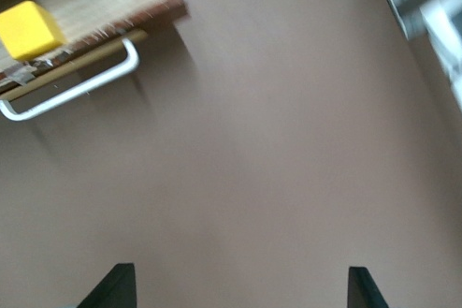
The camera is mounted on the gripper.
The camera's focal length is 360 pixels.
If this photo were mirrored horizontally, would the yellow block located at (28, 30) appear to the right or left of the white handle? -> right
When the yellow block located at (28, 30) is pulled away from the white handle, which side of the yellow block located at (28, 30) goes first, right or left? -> left
